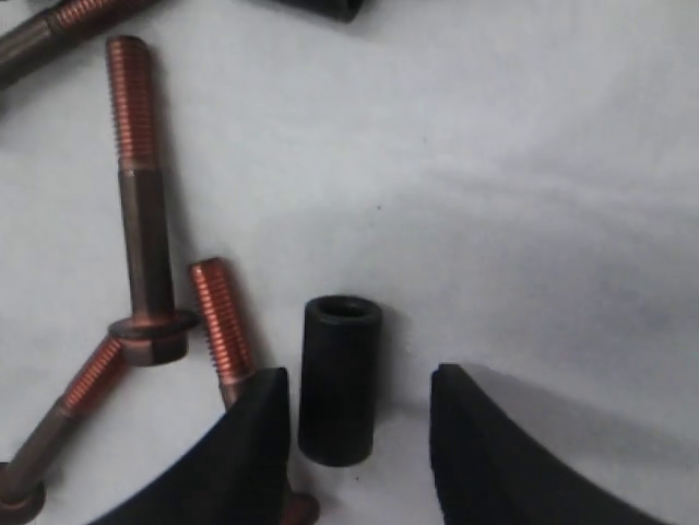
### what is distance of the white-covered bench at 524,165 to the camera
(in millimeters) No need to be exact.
About 108mm.

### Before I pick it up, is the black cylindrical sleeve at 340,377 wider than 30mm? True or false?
false

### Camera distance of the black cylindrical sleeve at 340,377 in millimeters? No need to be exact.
About 108mm.

